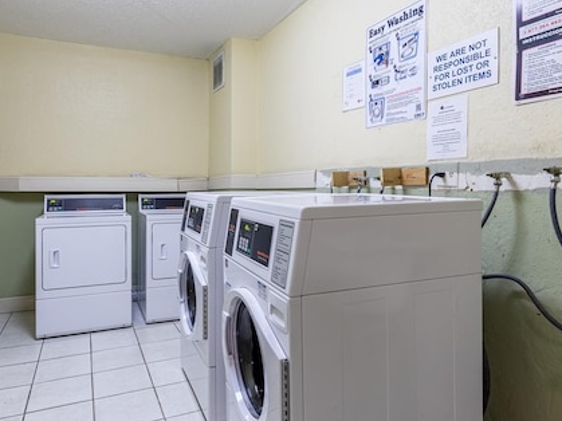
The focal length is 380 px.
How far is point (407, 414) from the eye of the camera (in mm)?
1260

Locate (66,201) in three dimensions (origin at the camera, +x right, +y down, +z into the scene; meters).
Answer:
(-1.80, -0.08, 2.98)

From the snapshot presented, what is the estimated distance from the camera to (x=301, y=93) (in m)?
2.75

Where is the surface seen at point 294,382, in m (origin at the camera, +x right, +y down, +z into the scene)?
(0.03, 0.47, 1.08)

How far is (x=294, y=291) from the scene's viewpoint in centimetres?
106

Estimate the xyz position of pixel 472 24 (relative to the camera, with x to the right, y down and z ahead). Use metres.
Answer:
(0.79, -0.78, 1.60)

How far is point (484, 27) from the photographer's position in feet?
5.11

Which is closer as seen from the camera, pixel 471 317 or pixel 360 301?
pixel 360 301

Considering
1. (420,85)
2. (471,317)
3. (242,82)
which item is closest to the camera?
(471,317)

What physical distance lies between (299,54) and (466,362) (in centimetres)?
221

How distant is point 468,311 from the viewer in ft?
4.47

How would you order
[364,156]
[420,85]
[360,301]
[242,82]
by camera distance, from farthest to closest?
[242,82], [364,156], [420,85], [360,301]

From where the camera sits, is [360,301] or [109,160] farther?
[109,160]

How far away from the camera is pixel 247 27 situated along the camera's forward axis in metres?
3.08

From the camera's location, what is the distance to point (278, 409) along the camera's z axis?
112 centimetres

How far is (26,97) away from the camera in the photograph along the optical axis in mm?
3127

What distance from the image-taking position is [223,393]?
183cm

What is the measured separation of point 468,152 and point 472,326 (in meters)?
0.72

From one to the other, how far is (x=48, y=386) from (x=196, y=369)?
0.91 m

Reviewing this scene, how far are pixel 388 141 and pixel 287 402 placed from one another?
56.2 inches

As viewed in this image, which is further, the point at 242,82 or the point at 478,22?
the point at 242,82

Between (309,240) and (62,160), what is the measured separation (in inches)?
123

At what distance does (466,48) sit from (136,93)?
118 inches
